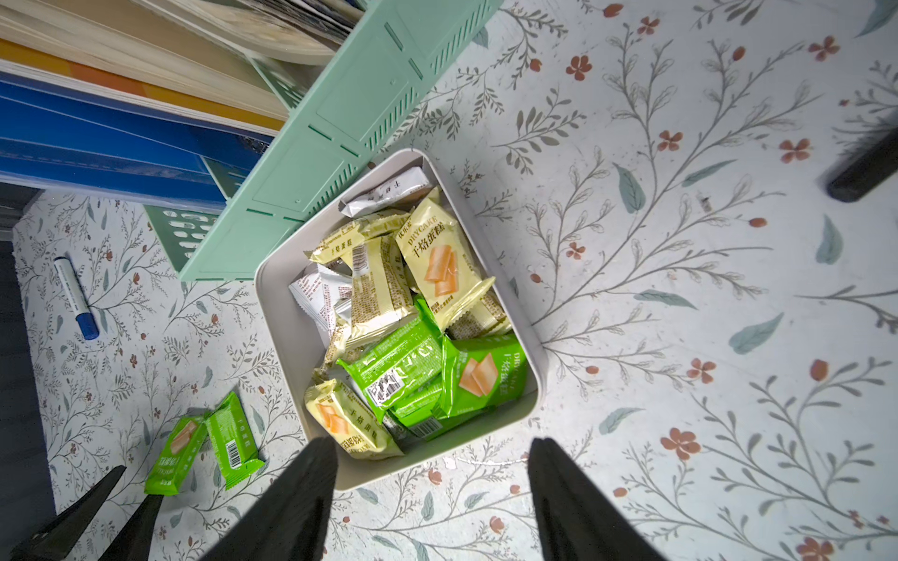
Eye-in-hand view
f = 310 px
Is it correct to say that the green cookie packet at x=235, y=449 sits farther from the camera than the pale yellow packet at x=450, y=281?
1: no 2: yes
2
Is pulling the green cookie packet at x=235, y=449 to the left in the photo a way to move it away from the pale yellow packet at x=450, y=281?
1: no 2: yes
2
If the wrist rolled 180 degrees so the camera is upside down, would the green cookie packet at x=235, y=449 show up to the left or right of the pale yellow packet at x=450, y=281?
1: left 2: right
2
